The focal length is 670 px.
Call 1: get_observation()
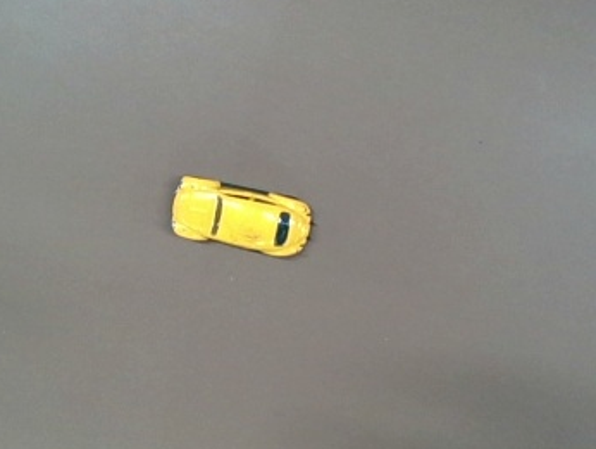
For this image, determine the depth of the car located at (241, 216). The camera is 19 inches from the car located at (241, 216).
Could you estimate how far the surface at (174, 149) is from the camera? Depth: 20 inches.
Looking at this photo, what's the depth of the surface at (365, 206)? That's 21 inches.
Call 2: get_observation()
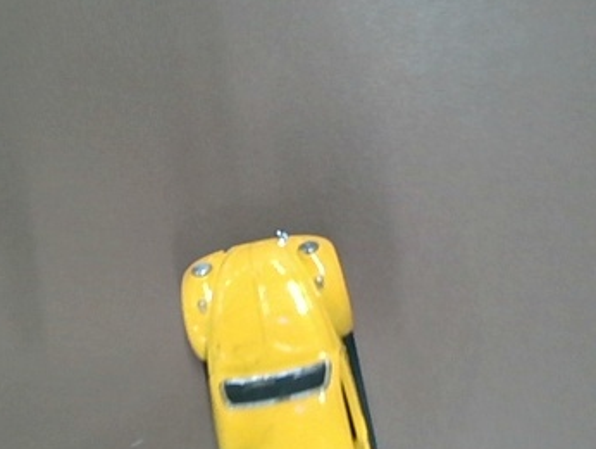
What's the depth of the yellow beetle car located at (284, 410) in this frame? The camera is 7 inches from the yellow beetle car located at (284, 410).
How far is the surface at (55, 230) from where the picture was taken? It's 8 inches away.
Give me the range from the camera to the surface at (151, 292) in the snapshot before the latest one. The surface at (151, 292) in the snapshot before the latest one sits about 21 inches away.
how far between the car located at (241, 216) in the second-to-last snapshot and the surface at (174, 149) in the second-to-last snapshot Around 3 inches, point to point.
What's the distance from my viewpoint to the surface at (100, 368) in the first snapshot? Maybe 21 inches.
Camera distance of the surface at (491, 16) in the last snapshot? Roughly 8 inches.
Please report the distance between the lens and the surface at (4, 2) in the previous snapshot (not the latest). It's roughly 20 inches from the lens.
